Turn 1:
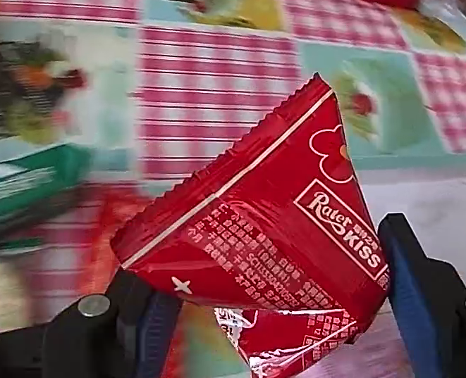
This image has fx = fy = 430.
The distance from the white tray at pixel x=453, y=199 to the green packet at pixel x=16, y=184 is 29 centimetres.
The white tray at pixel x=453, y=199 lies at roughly 30 centimetres from the camera.
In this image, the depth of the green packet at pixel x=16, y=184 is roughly 19 centimetres.
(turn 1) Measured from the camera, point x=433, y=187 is 30 centimetres away.
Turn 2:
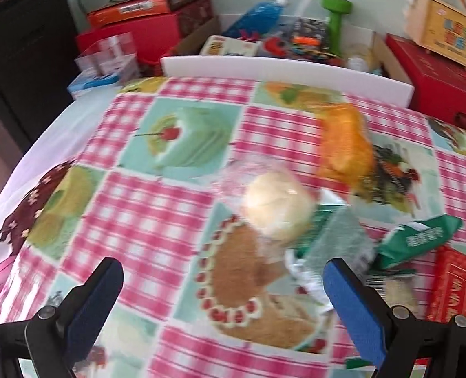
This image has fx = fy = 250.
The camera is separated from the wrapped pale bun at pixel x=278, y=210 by 17 centimetres.
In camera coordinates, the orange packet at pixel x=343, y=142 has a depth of 21 centimetres.
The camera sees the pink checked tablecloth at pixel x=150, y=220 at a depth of 22 centimetres.
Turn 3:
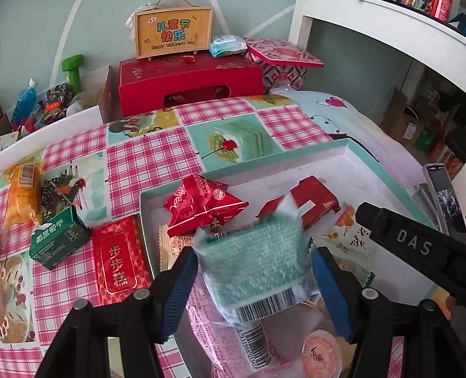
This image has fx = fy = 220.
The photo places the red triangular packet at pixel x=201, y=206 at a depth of 18 centimetres.
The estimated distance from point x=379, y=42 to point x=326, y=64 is 44 centimetres.
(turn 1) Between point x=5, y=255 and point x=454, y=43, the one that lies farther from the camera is point x=454, y=43.
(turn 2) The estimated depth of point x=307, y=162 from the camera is 25 centimetres.
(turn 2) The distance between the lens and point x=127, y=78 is 46 centimetres.
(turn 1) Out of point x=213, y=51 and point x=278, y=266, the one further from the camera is point x=213, y=51.
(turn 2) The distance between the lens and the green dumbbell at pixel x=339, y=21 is 44 centimetres.
